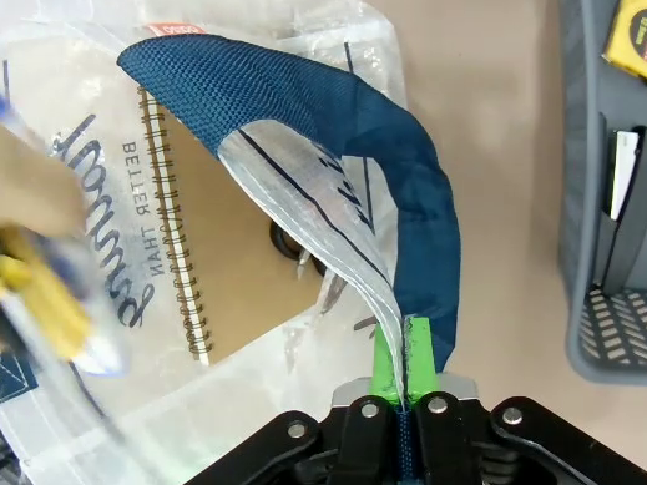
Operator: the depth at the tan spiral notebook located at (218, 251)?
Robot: 28.1 cm.
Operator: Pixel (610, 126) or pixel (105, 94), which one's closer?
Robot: Pixel (105, 94).
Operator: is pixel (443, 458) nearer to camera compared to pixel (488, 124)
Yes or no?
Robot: Yes.
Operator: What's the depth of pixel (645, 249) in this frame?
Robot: 30.4 cm.
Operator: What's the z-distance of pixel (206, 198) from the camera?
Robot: 26.9 cm.
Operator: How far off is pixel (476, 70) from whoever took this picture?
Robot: 30.7 cm.
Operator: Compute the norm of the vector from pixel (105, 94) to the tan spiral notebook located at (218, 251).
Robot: 12.3 cm.
